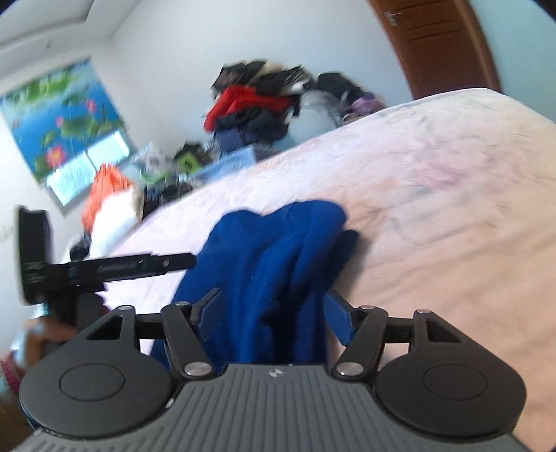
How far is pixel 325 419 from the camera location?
4.0 centimetres

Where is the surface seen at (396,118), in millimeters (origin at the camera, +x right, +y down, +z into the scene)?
(266, -250, 480)

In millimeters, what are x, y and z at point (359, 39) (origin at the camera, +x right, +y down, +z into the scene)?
(710, -1626, 1642)

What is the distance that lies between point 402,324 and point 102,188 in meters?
1.518

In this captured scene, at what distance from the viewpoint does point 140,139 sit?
259.1cm

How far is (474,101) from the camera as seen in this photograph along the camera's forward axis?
350 millimetres

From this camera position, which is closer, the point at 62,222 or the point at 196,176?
the point at 196,176

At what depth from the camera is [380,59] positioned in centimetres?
170.0

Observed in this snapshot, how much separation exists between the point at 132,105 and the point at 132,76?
436mm

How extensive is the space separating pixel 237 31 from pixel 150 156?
1.514m

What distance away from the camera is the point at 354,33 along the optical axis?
1616 mm

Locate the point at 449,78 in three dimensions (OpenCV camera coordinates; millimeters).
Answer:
(1491, -1317, 1533)

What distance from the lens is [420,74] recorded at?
5.334 feet

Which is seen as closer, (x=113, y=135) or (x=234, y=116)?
(x=234, y=116)

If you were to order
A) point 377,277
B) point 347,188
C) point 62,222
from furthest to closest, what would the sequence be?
point 62,222, point 347,188, point 377,277

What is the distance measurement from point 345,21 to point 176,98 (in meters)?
1.989

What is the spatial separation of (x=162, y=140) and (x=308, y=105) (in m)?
1.978

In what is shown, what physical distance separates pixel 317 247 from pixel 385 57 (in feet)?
7.432

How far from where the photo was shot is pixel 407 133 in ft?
1.301

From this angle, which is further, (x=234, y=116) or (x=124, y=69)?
(x=124, y=69)

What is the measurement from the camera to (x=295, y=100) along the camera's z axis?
1.822 m

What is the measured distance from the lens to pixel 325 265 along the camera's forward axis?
0.235m

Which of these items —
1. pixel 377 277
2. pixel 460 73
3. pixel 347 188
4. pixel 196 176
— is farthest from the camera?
pixel 460 73
